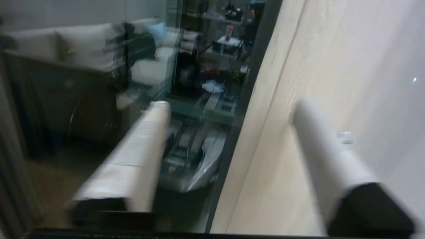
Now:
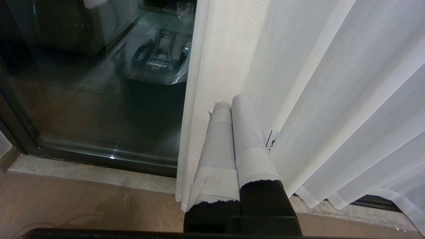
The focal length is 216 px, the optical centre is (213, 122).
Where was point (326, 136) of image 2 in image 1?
out of view
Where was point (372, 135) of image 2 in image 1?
out of view
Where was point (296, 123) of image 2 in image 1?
out of view
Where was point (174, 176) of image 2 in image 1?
out of view
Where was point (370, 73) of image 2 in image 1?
out of view
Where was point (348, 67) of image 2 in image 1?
out of view
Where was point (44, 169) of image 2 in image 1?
out of view
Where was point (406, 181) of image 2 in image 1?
out of view
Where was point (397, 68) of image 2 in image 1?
out of view
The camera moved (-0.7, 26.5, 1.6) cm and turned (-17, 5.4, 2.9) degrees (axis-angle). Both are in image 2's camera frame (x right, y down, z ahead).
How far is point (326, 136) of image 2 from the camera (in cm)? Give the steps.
In image 1: out of view, so can't triangulate
Depth by eye: about 65.9 cm
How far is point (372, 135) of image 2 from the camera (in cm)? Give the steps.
In image 1: out of view, so can't triangulate
Depth by eye: about 69.5 cm
